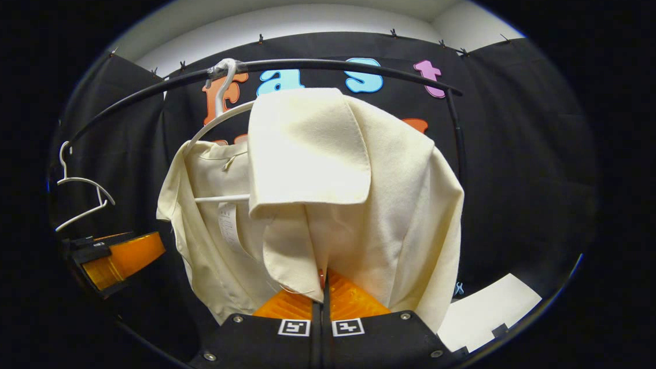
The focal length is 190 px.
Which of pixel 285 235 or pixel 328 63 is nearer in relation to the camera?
pixel 285 235

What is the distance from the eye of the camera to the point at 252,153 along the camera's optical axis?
10.5 cm

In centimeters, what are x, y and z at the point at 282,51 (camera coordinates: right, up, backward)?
(-25.4, 90.0, -79.7)

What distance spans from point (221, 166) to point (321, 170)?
15.2 centimetres

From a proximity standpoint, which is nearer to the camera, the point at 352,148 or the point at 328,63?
the point at 352,148

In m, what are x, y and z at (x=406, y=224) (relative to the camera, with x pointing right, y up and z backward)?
(0.063, -0.035, -0.134)

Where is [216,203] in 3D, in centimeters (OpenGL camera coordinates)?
(-14.2, -2.8, -20.2)

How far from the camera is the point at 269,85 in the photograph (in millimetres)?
816

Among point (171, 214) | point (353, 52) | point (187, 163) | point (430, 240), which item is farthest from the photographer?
point (353, 52)

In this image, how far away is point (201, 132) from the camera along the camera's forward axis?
176 mm

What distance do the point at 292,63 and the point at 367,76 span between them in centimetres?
81.1

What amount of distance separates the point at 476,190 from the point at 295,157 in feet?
4.240

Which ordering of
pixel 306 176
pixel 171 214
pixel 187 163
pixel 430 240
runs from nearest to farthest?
1. pixel 306 176
2. pixel 430 240
3. pixel 171 214
4. pixel 187 163

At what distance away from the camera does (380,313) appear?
0.072 meters

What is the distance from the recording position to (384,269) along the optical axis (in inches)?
5.41

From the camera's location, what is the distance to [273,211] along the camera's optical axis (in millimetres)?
114

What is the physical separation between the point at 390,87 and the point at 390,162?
0.964 metres

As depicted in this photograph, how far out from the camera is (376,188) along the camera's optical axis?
12.5cm

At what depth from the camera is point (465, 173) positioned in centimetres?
33.8

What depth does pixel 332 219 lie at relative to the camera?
0.412 ft

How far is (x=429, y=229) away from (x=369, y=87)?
944mm

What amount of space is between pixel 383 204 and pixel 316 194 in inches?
2.02
